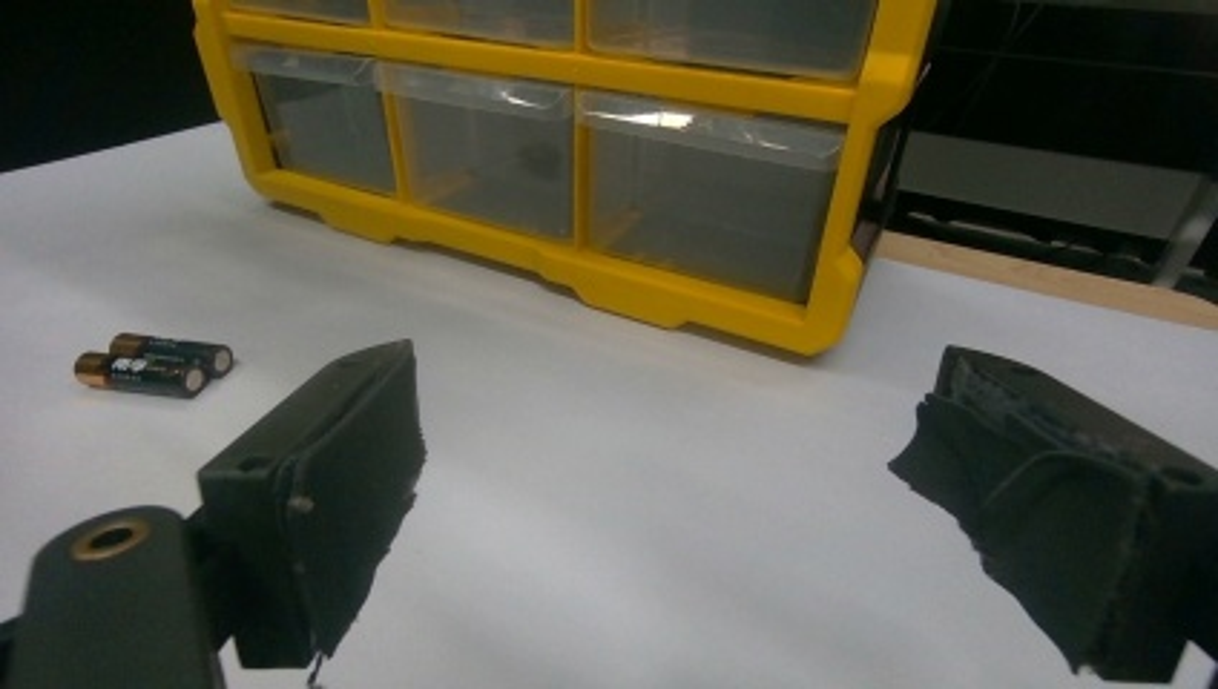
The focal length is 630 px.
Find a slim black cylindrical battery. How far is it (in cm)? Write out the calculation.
Position in the image: (107, 371)
Edges: (75, 367), (203, 382)
Apparent size = sqrt((203 - 75)^2 + (382 - 367)^2) = 129 px
True size ≈ 5.2 cm
Distance from the camera = focal length * true size / apparent size = 630 * 5.2 / 129 = 25.4 cm
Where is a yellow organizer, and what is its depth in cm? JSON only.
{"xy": [619, 144], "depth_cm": 28.7}
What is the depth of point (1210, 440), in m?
0.250
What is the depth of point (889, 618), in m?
0.182
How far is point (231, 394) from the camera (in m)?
0.259
